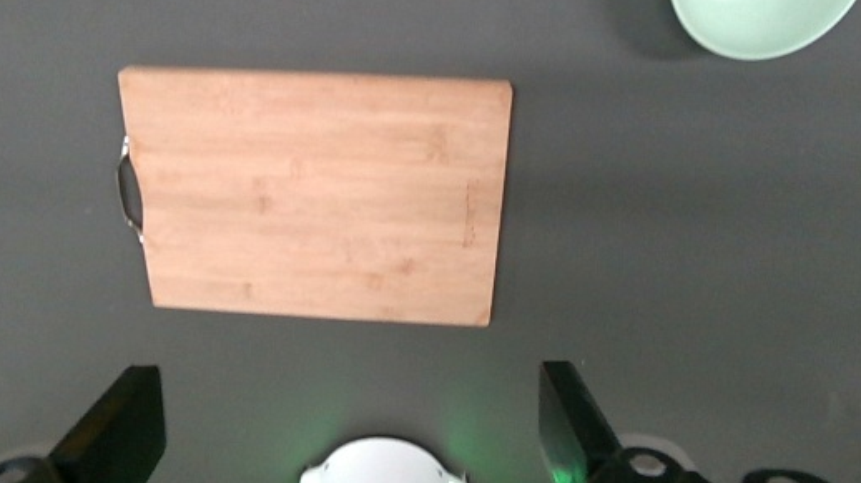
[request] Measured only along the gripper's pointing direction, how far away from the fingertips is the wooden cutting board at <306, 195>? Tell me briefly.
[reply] 41.1 cm forward.
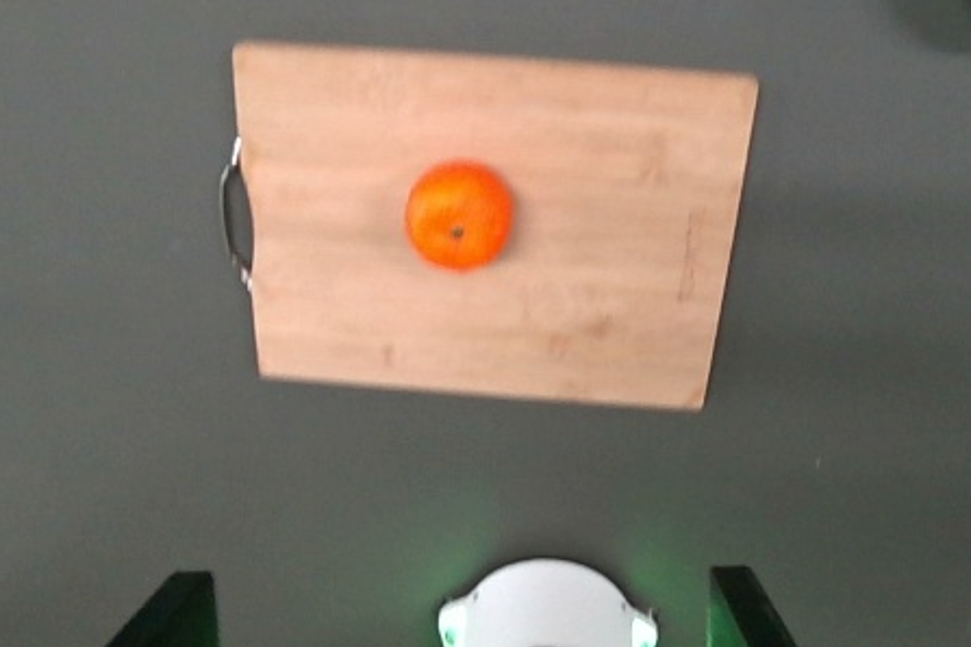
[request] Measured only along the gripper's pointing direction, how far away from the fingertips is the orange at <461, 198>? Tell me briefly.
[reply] 35.3 cm forward.
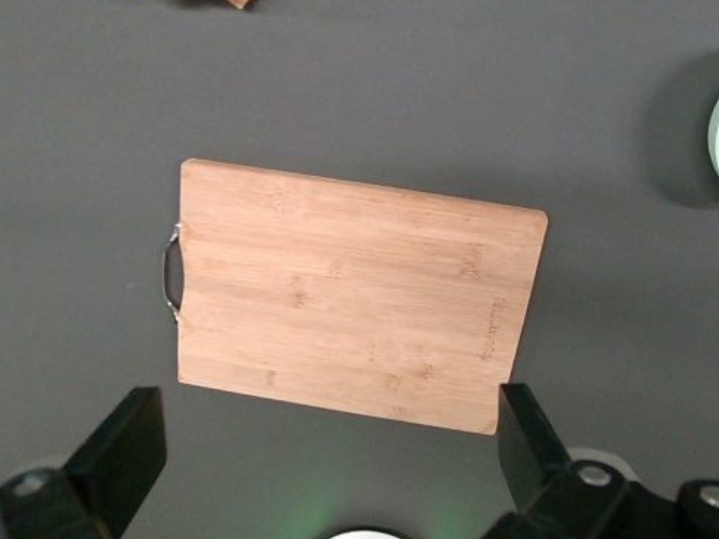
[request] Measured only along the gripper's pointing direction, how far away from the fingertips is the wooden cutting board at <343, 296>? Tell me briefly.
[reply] 37.3 cm forward.
